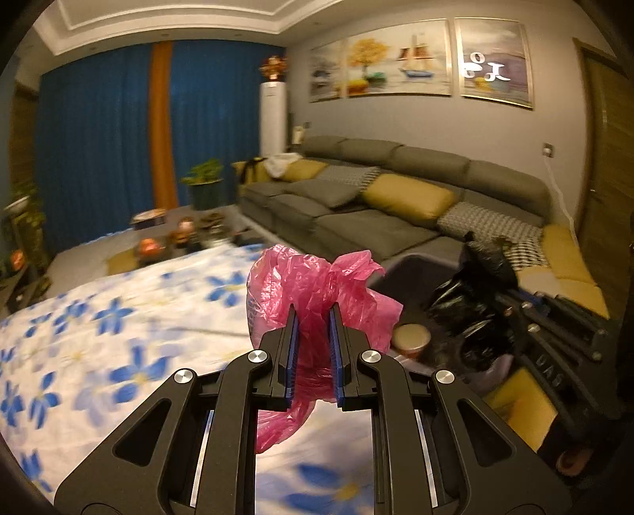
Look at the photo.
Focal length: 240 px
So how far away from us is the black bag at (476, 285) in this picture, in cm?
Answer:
Maybe 13.8 centimeters.
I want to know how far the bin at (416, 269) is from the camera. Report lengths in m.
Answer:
The depth is 0.416 meters.
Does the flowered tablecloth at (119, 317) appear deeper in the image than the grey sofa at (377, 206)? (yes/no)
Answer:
No.
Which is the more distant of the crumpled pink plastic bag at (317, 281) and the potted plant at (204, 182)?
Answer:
I think the potted plant.
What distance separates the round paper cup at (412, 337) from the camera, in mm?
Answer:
I'd estimate 438 millimeters.
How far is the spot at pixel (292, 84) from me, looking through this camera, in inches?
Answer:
Around 110.2 inches.
